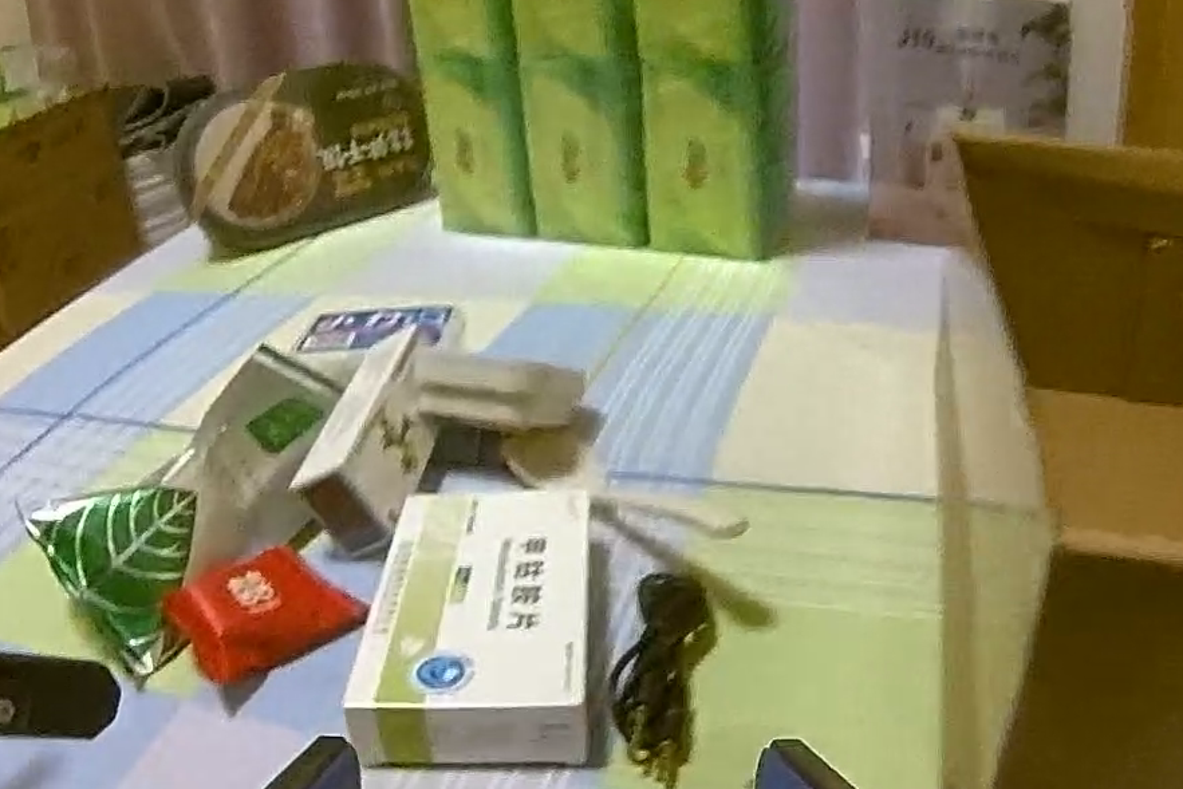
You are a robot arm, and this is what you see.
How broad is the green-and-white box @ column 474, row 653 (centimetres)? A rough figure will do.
7
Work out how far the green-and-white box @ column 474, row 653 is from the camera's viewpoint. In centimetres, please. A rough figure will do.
30
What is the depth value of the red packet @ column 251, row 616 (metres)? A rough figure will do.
0.33
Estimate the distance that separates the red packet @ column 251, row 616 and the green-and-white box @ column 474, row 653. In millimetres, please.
85
